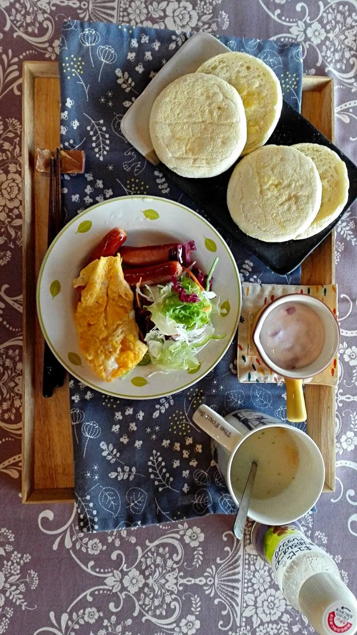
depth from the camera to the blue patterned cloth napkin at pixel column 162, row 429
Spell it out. Forty-eight centimetres
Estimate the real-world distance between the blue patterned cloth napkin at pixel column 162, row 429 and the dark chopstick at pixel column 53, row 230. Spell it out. Twenty-one centimetres
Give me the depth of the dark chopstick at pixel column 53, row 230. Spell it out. Forty-six centimetres
